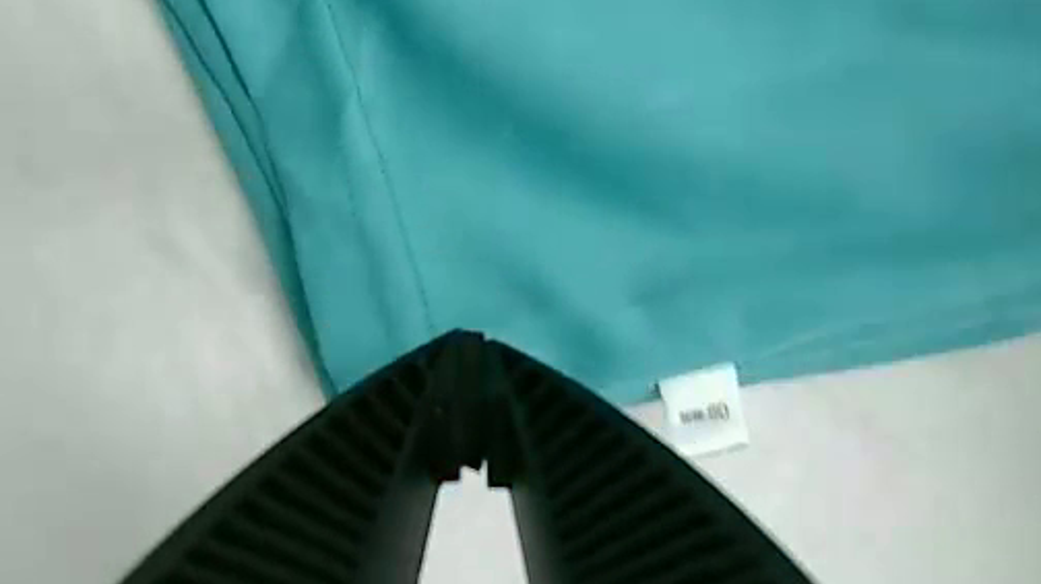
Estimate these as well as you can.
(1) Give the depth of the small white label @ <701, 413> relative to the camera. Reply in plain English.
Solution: The estimated depth of the small white label @ <701, 413> from the camera is 18.1 cm.
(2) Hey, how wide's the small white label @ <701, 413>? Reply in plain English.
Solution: Edge to edge, the small white label @ <701, 413> spans 1.5 cm.
